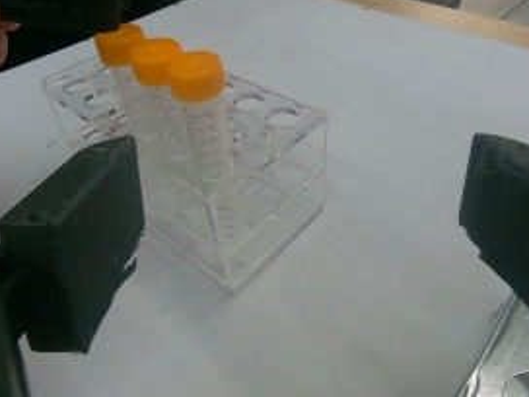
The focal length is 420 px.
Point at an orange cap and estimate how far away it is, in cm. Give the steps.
Position in the image: (195, 76)
Edge pixels: (168, 75), (224, 75)
Size in pixels = 224 − 168 = 56 px
True size ≈ 2.0 cm
Depth = focal length × true size / size in pixels = 420 × 2.0 / 56 = 15.0 cm
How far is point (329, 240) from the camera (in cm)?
24.3
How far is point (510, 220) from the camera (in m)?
0.085
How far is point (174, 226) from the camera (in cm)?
24.4
